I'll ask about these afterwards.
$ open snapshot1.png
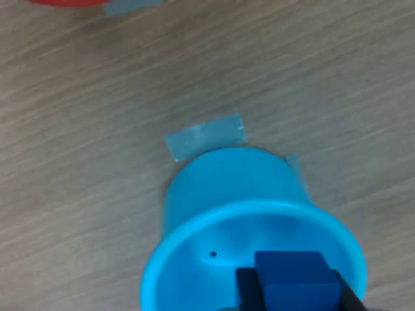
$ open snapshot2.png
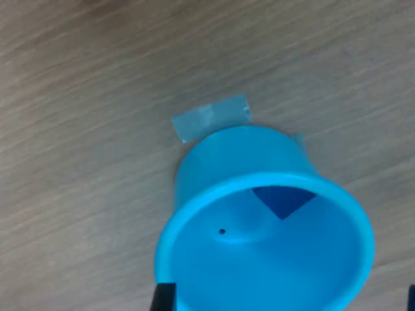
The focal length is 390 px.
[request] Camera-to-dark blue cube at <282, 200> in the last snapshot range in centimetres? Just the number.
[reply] 21.4
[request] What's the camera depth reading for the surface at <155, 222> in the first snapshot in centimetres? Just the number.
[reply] 24.4
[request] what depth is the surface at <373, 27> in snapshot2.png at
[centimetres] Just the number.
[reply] 20.8
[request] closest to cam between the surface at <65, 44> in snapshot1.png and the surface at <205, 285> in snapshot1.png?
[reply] surface at <65, 44> in snapshot1.png
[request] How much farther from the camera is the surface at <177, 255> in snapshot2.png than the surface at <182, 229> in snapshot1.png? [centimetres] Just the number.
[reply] 4.4
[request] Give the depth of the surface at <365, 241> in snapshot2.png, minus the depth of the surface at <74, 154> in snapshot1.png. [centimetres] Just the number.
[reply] -4.5
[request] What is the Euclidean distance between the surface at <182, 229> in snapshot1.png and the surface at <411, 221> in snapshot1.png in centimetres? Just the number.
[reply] 17.4
